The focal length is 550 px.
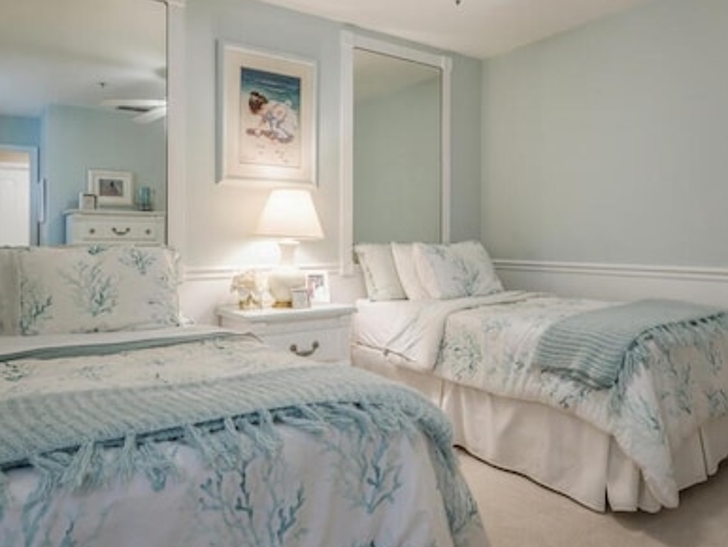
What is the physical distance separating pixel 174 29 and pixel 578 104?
8.30ft

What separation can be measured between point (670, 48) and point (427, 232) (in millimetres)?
1839

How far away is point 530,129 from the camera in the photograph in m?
3.93

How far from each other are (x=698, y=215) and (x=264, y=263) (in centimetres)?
246

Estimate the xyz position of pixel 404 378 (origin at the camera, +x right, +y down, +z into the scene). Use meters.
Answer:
(0.23, 0.60, 3.19)

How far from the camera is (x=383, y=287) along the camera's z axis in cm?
346

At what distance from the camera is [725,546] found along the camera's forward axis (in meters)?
2.00

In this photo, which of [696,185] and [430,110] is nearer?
[696,185]

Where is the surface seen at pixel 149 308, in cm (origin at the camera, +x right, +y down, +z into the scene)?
(-88, 14, 227)

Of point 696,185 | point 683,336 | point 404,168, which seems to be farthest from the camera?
point 404,168

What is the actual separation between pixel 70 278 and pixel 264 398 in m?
1.34

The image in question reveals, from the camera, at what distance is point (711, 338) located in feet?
8.07

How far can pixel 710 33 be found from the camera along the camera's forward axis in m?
2.98

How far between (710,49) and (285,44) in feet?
7.76

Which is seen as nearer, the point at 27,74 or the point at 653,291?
the point at 27,74

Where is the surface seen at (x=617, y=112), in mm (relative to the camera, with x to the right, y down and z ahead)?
(1570, -1002, 3407)

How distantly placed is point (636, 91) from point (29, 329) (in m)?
3.41

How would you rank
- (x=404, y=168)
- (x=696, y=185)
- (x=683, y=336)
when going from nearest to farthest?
(x=683, y=336), (x=696, y=185), (x=404, y=168)

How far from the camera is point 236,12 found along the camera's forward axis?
3.06m

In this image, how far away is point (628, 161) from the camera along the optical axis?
3.37 metres

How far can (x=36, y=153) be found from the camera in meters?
2.53

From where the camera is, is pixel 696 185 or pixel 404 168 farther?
pixel 404 168

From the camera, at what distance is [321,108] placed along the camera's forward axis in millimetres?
3416
